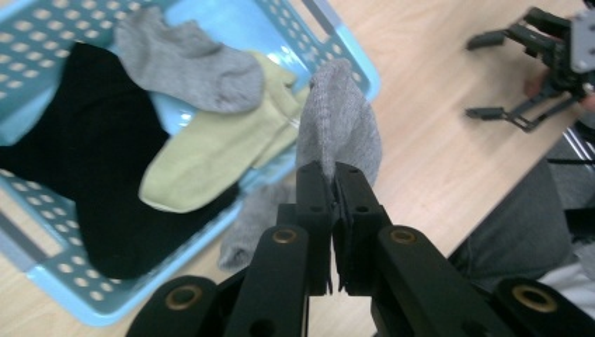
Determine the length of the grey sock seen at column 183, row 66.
approximately 5 inches

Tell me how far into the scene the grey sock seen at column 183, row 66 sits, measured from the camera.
approximately 11 inches

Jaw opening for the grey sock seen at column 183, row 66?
approximately 3 inches

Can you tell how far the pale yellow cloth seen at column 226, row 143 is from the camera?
approximately 12 inches

